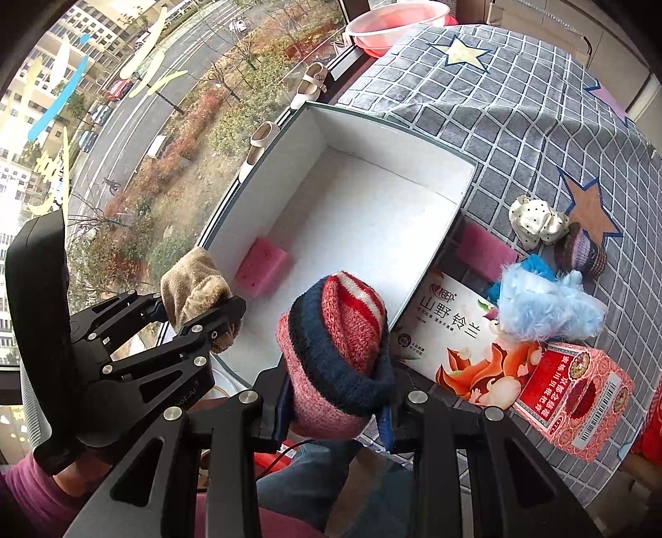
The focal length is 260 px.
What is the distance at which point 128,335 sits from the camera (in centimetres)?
13.7

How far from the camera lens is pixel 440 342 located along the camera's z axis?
213 millimetres

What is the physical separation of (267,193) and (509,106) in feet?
1.25

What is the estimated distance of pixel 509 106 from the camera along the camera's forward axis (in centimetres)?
25.2

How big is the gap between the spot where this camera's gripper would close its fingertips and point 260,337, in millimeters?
221

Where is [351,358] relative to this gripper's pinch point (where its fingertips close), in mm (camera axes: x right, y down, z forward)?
(5, -10, -42)

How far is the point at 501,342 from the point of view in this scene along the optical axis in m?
0.20

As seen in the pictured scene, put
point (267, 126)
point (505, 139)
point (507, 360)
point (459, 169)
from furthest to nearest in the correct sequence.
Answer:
point (267, 126) > point (505, 139) > point (459, 169) > point (507, 360)

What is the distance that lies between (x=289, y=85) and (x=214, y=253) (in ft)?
8.81

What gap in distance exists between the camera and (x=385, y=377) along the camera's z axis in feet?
0.28

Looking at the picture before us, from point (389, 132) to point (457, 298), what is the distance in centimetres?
18.0

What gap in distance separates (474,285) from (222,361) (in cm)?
28.8

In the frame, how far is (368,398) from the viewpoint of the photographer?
7.9cm

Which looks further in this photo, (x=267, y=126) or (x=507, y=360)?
(x=267, y=126)

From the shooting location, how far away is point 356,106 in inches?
13.05

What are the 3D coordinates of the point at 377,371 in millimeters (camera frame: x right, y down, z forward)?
(16, 33, 90)

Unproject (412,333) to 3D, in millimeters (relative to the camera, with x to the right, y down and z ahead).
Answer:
(71, 46, 222)

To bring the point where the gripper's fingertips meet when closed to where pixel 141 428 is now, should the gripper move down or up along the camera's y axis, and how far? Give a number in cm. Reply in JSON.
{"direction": "down", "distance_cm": 2.7}

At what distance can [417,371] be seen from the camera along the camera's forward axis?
8.64 inches

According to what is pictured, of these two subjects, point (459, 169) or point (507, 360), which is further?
point (459, 169)

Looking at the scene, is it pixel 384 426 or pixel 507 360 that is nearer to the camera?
pixel 384 426

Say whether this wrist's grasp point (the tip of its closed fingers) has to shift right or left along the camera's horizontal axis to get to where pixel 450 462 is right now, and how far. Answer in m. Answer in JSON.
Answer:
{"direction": "right", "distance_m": 0.029}

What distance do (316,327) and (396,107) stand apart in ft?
1.16

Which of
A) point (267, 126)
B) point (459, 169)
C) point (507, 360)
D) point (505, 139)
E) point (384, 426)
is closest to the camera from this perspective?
point (384, 426)

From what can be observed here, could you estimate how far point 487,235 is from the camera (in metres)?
0.25

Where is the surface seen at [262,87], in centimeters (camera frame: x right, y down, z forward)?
(-75.2, -207.8, 204.5)
